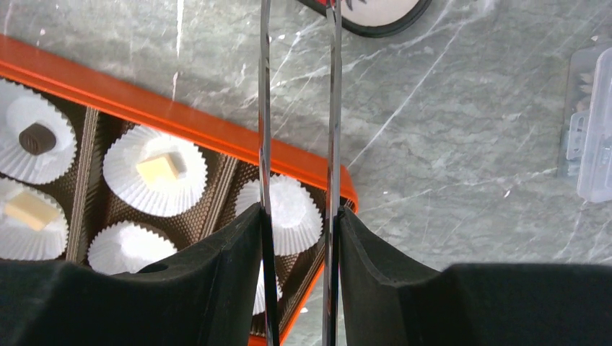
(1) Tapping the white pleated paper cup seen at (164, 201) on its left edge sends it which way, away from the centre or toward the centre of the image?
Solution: Toward the centre.
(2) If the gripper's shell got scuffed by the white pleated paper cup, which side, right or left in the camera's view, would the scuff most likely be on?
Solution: Left.
